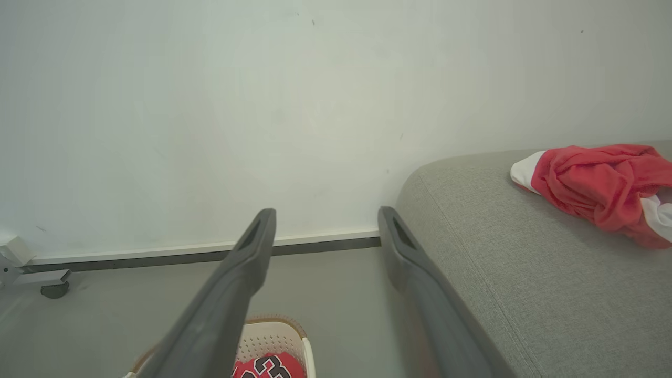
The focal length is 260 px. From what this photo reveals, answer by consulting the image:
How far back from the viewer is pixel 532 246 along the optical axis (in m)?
0.289

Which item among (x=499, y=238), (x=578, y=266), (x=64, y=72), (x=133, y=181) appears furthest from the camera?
(x=133, y=181)

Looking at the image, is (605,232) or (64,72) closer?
(605,232)

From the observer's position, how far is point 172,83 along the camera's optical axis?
1.770 feet

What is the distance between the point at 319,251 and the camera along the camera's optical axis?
78.7 cm

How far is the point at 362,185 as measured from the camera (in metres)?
0.676

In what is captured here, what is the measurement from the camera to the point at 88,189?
0.657 meters

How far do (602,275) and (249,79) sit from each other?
0.620 meters

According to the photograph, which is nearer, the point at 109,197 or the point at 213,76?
the point at 213,76

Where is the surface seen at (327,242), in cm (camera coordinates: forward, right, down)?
(77.4, -1.9, 16.2)

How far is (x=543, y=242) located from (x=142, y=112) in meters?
0.761

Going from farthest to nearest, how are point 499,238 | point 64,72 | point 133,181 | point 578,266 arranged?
point 133,181
point 64,72
point 499,238
point 578,266

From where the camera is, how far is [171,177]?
64.8 cm

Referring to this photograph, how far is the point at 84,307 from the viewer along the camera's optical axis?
68.1 cm

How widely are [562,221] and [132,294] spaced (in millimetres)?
969

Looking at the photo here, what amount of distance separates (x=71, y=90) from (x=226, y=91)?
34.3 cm

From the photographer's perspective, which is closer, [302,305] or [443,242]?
[443,242]

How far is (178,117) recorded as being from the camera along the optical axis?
1.888 ft

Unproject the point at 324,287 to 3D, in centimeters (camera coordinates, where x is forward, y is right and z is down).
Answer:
(67.5, -2.4, 25.8)

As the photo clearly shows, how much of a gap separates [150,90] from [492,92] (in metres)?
0.749

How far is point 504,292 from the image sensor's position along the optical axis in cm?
26.7

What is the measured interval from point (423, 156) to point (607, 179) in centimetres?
39.6

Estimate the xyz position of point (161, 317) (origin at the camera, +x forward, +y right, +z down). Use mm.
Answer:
(638, -435, 326)
